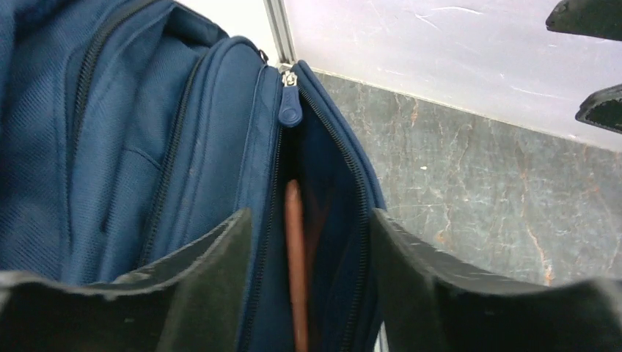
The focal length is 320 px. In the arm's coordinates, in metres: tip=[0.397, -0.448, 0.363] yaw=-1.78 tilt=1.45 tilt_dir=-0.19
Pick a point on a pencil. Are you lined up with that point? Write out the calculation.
Pencil: at (295, 271)
Going straight down, the gripper lands at: (317, 231)
Gap right in the picture ≈ -0.013 m
Gap up in the picture ≈ -0.018 m
Picture right, in the arm's axes = (cos(yaw), sin(yaw)) = (cos(-1.78), sin(-1.78)) = (-0.208, -0.978)
Picture up, in the arm's axes = (-sin(yaw), cos(yaw)) = (0.978, -0.208)
Move = gap right · picture right + gap up · picture up = -0.013 · (-0.208, -0.978) + (-0.018) · (0.978, -0.208) = (-0.015, 0.016) m
New position = tip + move = (0.397, -0.448) + (-0.015, 0.016) = (0.382, -0.432) m
Length of the move = √((-0.015)² + 0.016²) = 0.022 m
Lined up (within 0.02 m)? 0.022 ≥ 0.02, so no
